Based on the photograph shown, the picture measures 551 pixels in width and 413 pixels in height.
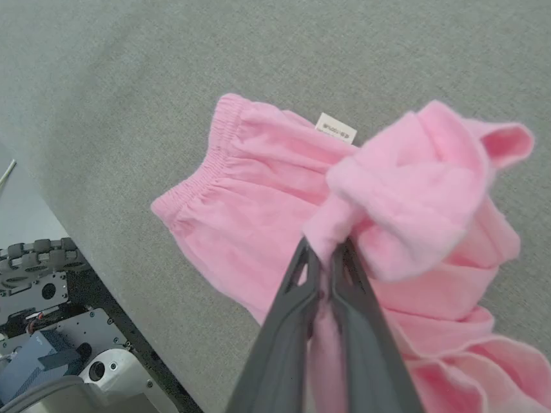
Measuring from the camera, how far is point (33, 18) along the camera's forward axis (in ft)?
1.261

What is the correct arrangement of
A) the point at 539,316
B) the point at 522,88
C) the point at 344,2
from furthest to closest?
the point at 344,2 → the point at 522,88 → the point at 539,316

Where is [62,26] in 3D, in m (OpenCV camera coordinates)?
(-0.223, -0.190, 0.360)

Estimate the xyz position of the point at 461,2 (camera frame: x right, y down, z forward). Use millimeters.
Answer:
(156, -174, 245)

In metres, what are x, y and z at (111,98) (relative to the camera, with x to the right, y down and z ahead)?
(-0.149, -0.099, 0.313)

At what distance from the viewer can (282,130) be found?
0.194 metres

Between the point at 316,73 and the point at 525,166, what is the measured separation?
0.170m

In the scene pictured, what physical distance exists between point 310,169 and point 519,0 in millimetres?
246

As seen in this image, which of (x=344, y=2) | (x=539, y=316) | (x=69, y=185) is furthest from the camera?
(x=69, y=185)

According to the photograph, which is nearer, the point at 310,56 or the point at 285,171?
the point at 285,171

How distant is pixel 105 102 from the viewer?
31.5 centimetres

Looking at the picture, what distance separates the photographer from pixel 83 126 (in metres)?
0.323

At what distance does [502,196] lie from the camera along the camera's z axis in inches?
7.66

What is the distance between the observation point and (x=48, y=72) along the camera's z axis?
35.3cm

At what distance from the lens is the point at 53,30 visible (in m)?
0.364

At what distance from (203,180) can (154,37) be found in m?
0.181

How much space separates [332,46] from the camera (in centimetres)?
25.6

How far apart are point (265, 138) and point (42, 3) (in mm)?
369

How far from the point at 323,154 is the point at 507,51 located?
0.183 m

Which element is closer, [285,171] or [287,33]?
[285,171]

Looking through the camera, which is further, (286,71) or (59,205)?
(59,205)

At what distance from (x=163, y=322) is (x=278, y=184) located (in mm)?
153

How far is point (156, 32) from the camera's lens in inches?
12.15
